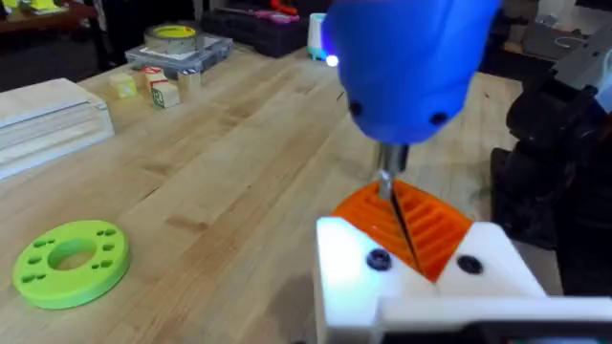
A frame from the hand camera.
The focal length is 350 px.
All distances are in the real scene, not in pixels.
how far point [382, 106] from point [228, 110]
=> 0.524 m
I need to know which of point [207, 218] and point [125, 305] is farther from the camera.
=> point [207, 218]
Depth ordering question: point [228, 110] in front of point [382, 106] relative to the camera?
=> no
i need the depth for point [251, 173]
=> 0.456 m
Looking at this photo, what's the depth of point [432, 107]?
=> 0.093 m
